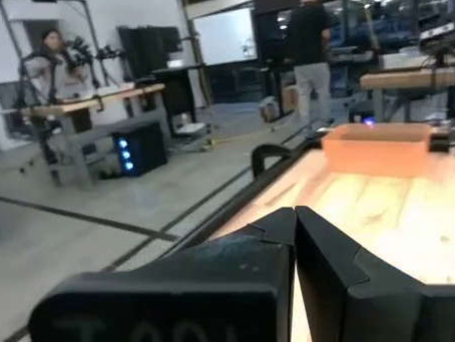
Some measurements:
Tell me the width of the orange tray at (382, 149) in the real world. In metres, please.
0.186
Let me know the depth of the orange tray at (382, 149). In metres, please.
0.588
